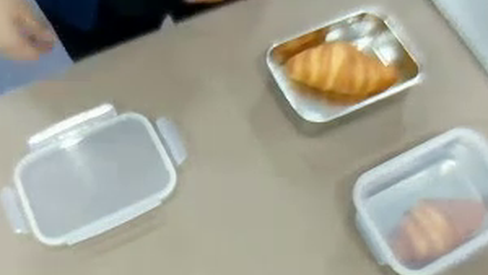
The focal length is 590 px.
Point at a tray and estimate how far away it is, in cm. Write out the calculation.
Position in the image: (376, 34)
Opposite edges: (325, 23), (362, 108)
Size in the image = sqrt((362 - 325)**2 + (108 - 23)**2) = 93 px
Actual size ~ 12.2 cm
Distance from the camera = focal length * actual size / size in the image = 590 * 12.2 / 93 = 77.4 cm
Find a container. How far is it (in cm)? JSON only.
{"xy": [456, 165], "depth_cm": 68.5}
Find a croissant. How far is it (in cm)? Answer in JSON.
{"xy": [334, 67], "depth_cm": 71.6}
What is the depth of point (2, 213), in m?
0.714
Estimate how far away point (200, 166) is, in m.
0.721
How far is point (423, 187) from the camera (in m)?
0.688
